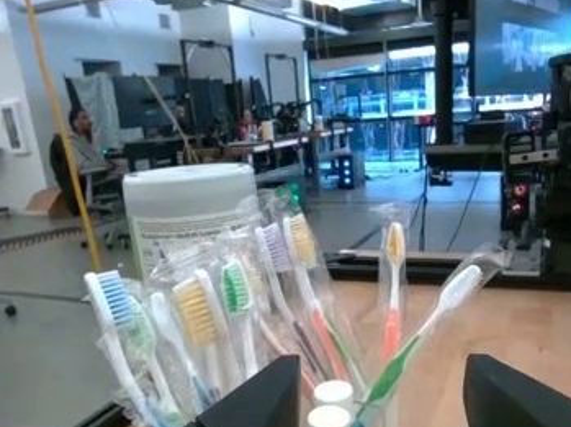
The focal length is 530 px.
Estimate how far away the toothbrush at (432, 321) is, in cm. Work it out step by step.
Actual span ≈ 10.7 cm
Endpoints: (364, 402), (478, 267)
Span in the image = √((478 - 364)² + (402 - 267)²) = 177 px
Distance = focal length × actual span / span in the image = 530 × 10.7 / 177 = 32.0 cm
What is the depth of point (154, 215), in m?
0.405
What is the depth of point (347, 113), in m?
5.280
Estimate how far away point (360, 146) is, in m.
5.332
